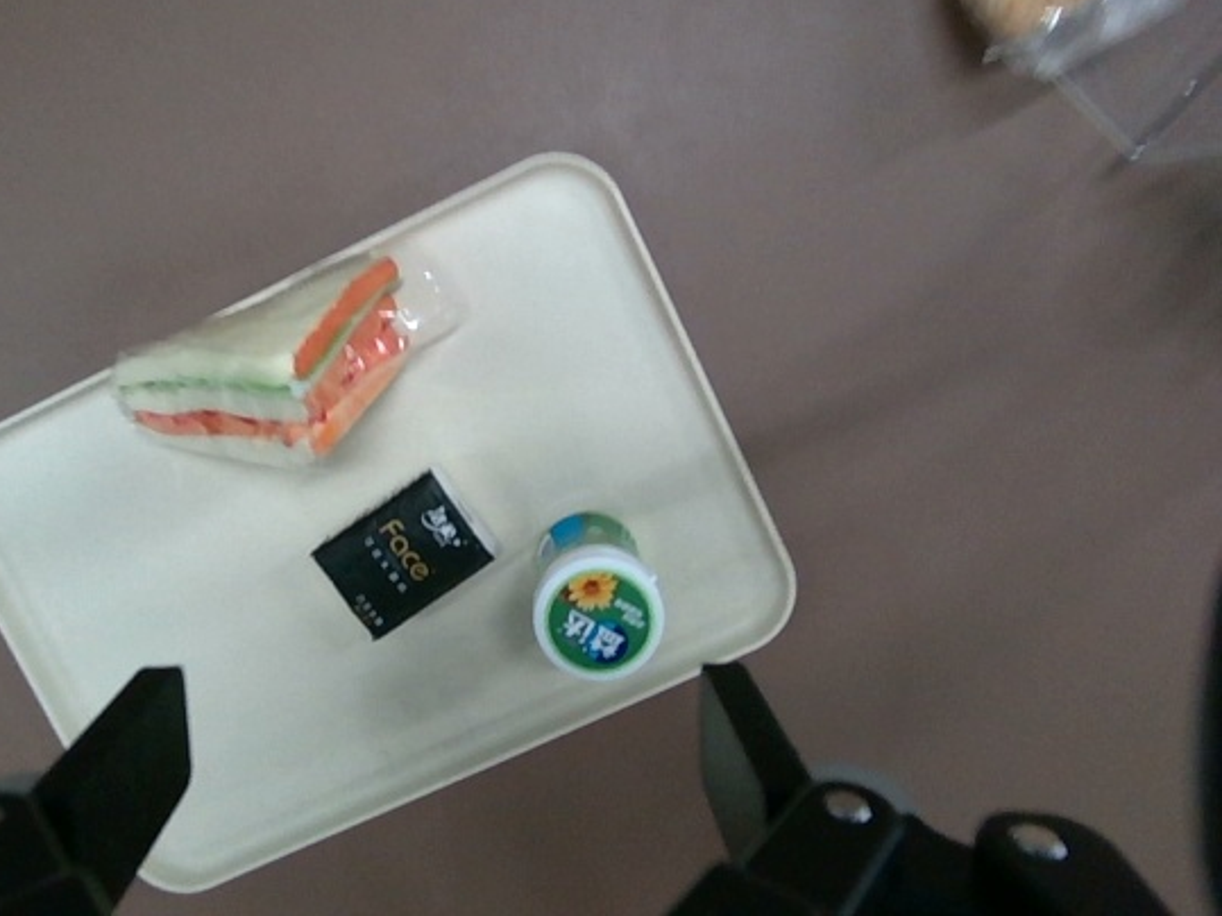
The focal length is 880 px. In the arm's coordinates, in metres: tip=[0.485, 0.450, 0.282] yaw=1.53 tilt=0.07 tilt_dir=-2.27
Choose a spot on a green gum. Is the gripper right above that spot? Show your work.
Green gum: at (597, 595)
Going straight down, the gripper lands at: (521, 429)
Gap right in the picture ≈ 0.033 m
Gap up in the picture ≈ -0.057 m
Picture right, in the arm's axes = (cos(yaw), sin(yaw)) = (cos(1.53), sin(1.53)) = (0.041, 0.999)
Picture up, in the arm's axes = (-sin(yaw), cos(yaw)) = (-0.999, 0.041)
Move = gap right × picture right + gap up × picture up = 0.033 × (0.041, 0.999) + (-0.057) × (-0.999, 0.041) = (0.058, 0.031) m
Goal = tip + move = (0.485, 0.450) + (0.058, 0.031) = (0.543, 0.481) m
Distance to move = √(0.058² + 0.031²) = 0.066 m
Lined up (within 0.02 m)? 0.066 ≥ 0.02, so no
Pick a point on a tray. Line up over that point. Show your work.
Tray: at (112, 509)
Going straight down, the gripper lands at: (521, 429)
Gap right in the picture ≈ -0.212 m
Gap up in the picture ≈ -0.038 m
Picture right, in the arm's axes = (cos(yaw), sin(yaw)) = (cos(1.53), sin(1.53)) = (0.041, 0.999)
Picture up, in the arm's axes = (-sin(yaw), cos(yaw)) = (-0.999, 0.041)
Move = gap right × picture right + gap up × picture up = -0.212 × (0.041, 0.999) + (-0.038) × (-0.999, 0.041) = (0.029, -0.213) m
Goal = tip + move = (0.485, 0.450) + (0.029, -0.213) = (0.514, 0.237) m
Distance to move = √(0.029² + (-0.213)²) = 0.215 m
Lined up before the move (within 0.02 m)? 0.215 ≥ 0.02, so no
